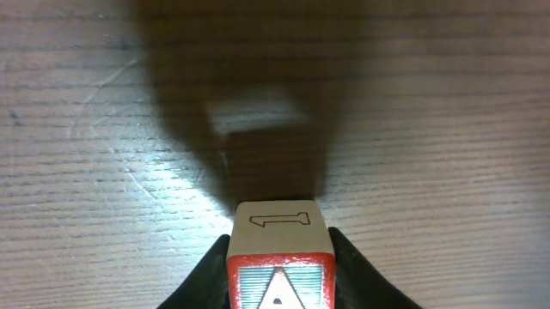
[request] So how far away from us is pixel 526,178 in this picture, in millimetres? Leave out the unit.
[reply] 114
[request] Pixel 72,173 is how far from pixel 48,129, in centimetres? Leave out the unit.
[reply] 1.6
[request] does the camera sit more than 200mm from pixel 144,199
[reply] no
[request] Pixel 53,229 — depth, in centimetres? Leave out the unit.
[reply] 9.7
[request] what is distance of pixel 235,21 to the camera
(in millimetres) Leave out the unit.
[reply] 71
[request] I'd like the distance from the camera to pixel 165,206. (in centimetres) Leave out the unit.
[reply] 9.8
